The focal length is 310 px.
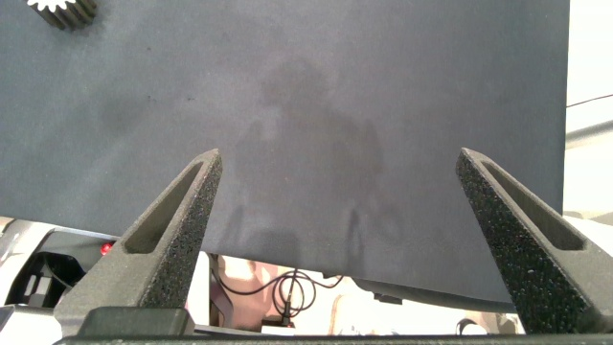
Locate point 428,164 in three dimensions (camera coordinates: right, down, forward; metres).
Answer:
(0.115, -0.009, 0.302)

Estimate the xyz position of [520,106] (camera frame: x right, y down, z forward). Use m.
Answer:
(0.223, -0.071, 0.329)

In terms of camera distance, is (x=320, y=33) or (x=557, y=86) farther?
(x=557, y=86)

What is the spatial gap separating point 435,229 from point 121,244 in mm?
274

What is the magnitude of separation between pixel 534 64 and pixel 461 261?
0.233m

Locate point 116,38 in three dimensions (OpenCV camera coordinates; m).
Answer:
(-0.170, -0.117, 0.269)

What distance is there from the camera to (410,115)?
1.007 feet

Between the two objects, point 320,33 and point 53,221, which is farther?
point 320,33

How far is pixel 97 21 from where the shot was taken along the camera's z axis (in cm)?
26.8

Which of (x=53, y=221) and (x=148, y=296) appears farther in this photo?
(x=53, y=221)

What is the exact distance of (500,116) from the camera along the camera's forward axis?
1.060ft

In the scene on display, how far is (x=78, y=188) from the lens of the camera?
24.8cm

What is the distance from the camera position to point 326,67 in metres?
0.299

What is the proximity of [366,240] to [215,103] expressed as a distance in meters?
0.183

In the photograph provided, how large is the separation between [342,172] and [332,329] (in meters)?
0.782

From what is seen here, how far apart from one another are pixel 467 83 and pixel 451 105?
0.033 meters

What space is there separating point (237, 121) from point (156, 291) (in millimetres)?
220

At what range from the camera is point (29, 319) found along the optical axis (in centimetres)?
23.1

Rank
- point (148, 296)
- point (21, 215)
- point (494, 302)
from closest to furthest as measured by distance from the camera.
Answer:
point (148, 296)
point (21, 215)
point (494, 302)

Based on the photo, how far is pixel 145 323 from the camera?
59 mm

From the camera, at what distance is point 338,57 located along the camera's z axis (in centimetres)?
30.3

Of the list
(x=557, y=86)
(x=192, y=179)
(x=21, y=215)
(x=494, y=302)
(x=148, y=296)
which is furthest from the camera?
(x=557, y=86)

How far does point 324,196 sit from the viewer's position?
0.281m
